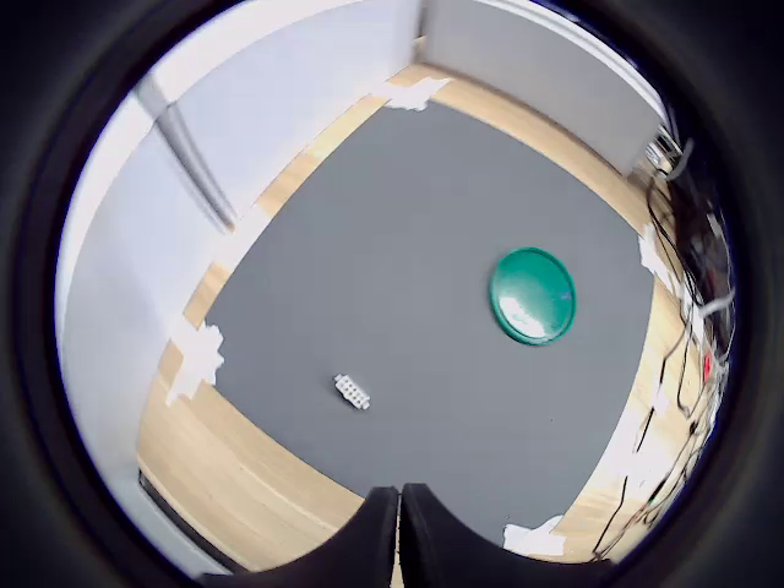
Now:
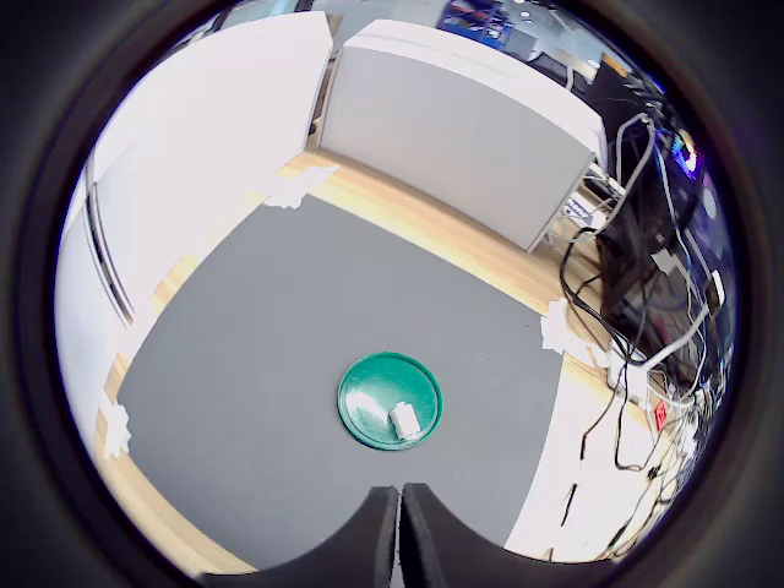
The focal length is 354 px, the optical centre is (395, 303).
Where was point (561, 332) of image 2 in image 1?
[652, 255]
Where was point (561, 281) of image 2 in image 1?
[648, 208]
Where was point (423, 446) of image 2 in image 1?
[558, 344]
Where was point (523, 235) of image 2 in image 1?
[618, 160]
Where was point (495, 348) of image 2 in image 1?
[609, 257]
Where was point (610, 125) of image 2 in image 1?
[665, 101]
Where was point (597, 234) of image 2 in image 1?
[668, 179]
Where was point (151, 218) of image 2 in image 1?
[259, 121]
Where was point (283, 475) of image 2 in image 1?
[428, 378]
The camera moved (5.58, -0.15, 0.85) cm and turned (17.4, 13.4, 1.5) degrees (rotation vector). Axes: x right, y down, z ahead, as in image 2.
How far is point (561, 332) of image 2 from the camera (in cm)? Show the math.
In image 1: (652, 255)
Lens distortion: too large to triangulate
Depth by eye ≈ 36.5 cm
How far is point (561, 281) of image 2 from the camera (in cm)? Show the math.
In image 1: (648, 208)
Lens distortion: too large to triangulate
Depth by eye ≈ 41.2 cm
